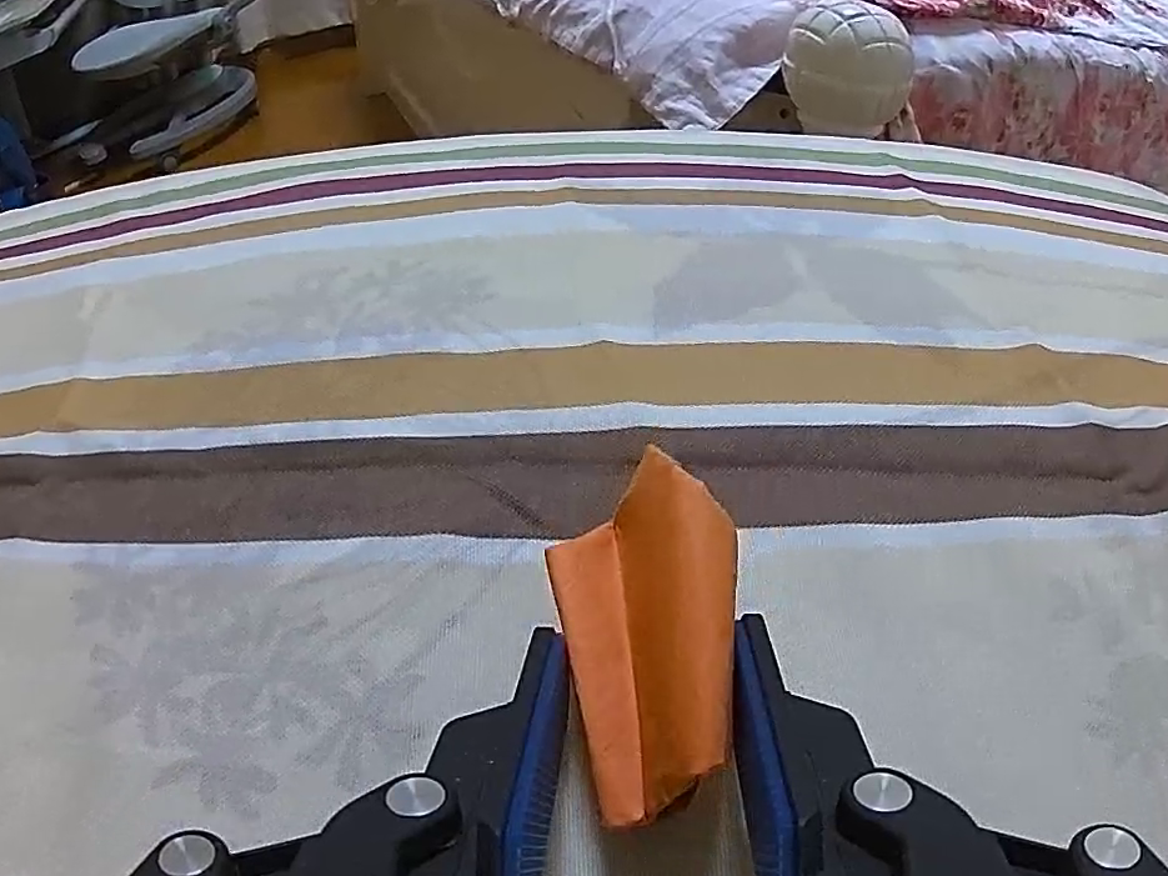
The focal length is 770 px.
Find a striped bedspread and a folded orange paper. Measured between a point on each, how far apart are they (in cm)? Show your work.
Striped bedspread: at (384, 396), depth ≈ 18.4 cm
Folded orange paper: at (655, 620), depth ≈ 11.0 cm
Offset across the image ≈ 7.8 cm
Depth offset = 18.4 - 11.0 = 7.4 cm
Distance = √(offset across the image² + depth offset²) = √(7.8² + 7.4²) = 10.8 cm
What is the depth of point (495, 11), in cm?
76.1
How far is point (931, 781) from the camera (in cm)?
12.2
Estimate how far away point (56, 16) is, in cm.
125.3
